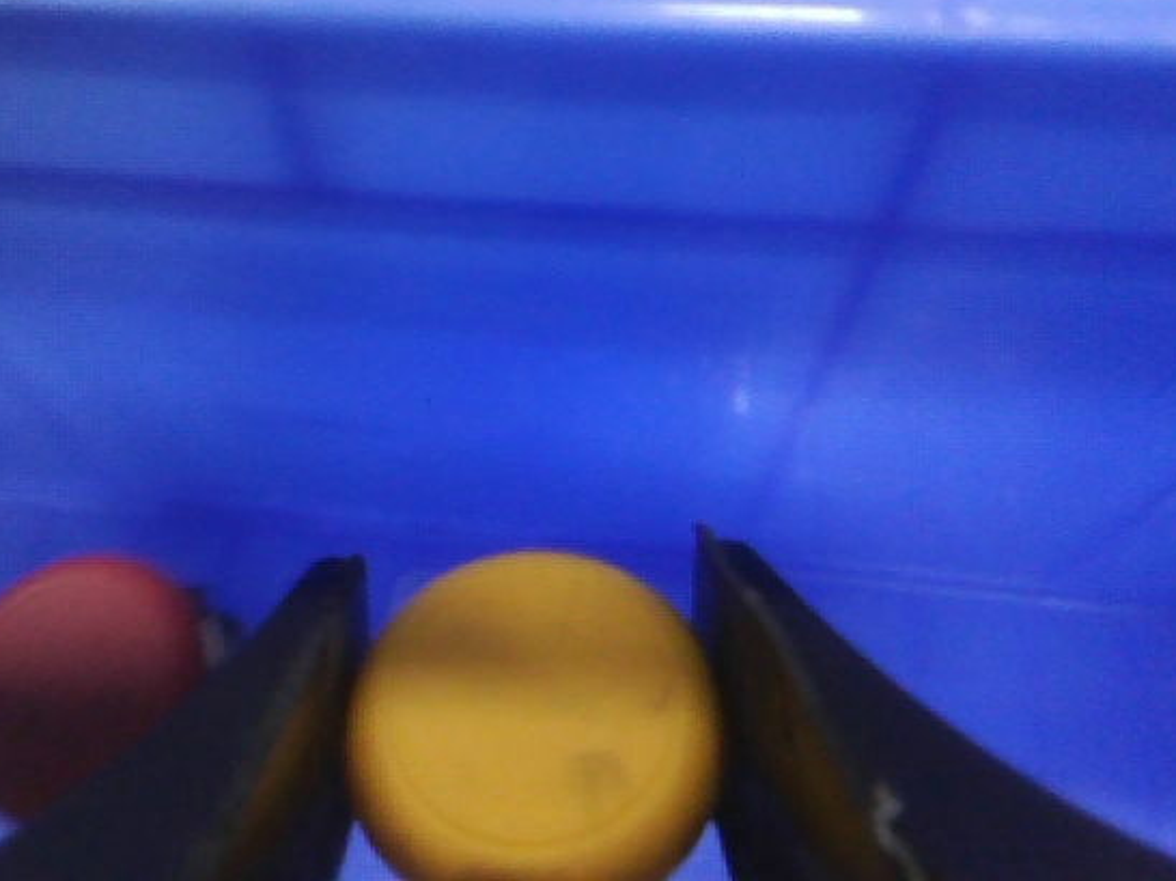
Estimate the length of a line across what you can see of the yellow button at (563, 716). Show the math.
Real size ~ 3.3 cm
Edge pixels: (352, 716), (718, 716)
Size in pixels = 718 - 352 = 366 px
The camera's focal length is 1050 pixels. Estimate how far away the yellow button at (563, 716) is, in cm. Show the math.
Depth = focal length * real size / size in pixels = 1050 * 3.3 / 366 = 9.5 cm
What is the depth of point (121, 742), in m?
0.147
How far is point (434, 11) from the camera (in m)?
0.113
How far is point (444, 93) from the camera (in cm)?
12.1
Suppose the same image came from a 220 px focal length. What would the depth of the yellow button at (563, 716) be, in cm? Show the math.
Depth = focal length * real size / size in pixels = 220 * 3.3 / 366 = 2.0 cm
